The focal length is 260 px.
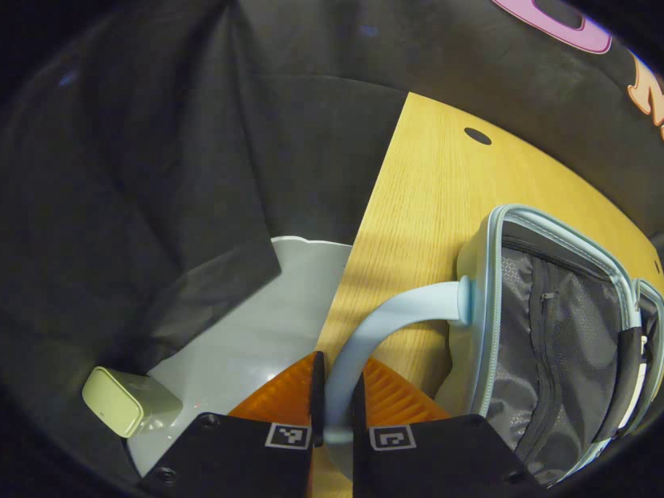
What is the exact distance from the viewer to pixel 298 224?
0.79 meters

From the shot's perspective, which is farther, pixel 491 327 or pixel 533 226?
pixel 533 226

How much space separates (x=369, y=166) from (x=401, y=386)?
0.56 m

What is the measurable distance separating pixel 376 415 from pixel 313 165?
0.60 metres

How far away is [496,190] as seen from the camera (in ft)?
0.89

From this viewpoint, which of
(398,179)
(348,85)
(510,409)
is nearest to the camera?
(510,409)

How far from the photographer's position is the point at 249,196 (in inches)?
21.74

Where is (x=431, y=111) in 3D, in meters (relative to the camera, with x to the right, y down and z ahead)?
(0.171, -0.275, 0.367)

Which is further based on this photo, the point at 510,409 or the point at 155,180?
the point at 155,180

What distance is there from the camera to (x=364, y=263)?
18.3 cm

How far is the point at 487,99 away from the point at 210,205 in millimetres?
610

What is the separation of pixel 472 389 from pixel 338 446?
0.223 feet

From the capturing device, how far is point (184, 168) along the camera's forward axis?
39.3cm

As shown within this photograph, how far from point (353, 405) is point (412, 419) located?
0.03 m

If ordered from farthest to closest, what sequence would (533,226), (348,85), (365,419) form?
(348,85) → (533,226) → (365,419)

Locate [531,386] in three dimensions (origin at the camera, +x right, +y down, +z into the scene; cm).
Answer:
(13.3, 10.4, 10.8)

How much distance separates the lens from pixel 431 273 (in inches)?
7.27

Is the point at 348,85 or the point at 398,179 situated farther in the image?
the point at 348,85

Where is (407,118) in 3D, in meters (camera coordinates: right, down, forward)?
(0.114, -0.230, 0.336)

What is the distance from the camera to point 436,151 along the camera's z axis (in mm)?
292

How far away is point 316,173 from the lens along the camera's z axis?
2.009 ft

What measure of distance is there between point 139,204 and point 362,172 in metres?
0.49

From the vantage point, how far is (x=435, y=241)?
0.672ft
